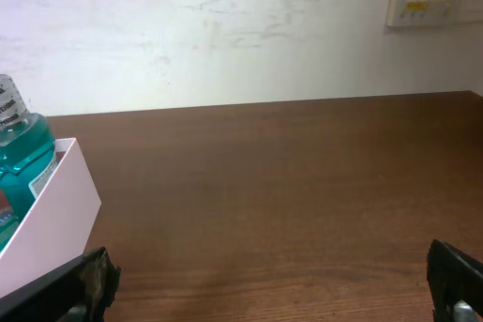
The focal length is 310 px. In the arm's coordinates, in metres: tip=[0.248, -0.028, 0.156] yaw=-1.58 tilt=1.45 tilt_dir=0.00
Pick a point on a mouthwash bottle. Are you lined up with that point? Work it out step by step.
Mouthwash bottle: at (17, 161)
Spot straight below the gripper: below the picture
Gap right in the picture ≈ -0.193 m
Gap up in the picture ≈ 0.135 m
Picture right, in the arm's axes = (cos(yaw), sin(yaw)) = (cos(-1.58), sin(-1.58)) = (-0.009, -1.000)
Picture up, in the arm's axes = (-sin(yaw), cos(yaw)) = (1.000, -0.009)
Move = gap right × picture right + gap up × picture up = -0.193 × (-0.009, -1.000) + 0.135 × (1.000, -0.009) = (0.137, 0.192) m
New position = tip + move = (0.248, -0.028) + (0.137, 0.192) = (0.385, 0.164) m
Distance to move = √(0.137² + 0.192²) = 0.236 m
Lined up (within 0.02 m)? 0.236 ≥ 0.02, so no
